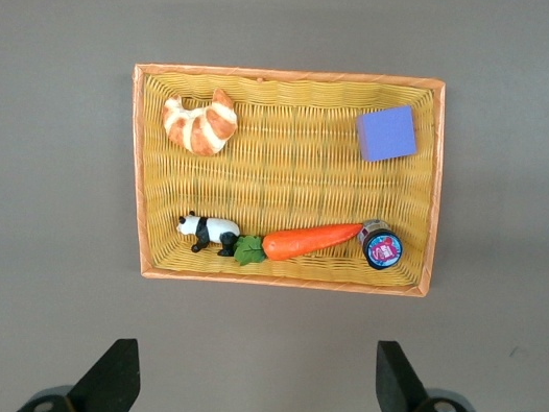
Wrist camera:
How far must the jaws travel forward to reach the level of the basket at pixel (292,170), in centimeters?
42.6 cm
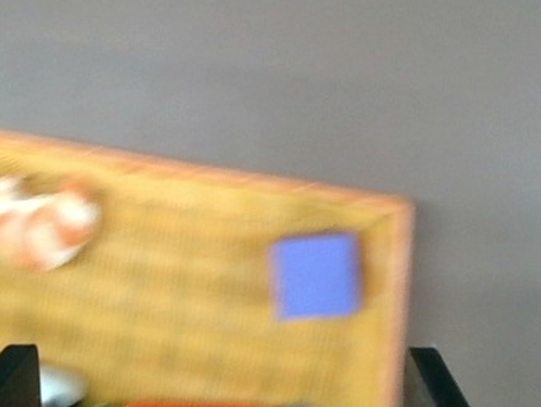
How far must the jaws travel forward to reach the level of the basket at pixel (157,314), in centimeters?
38.4 cm
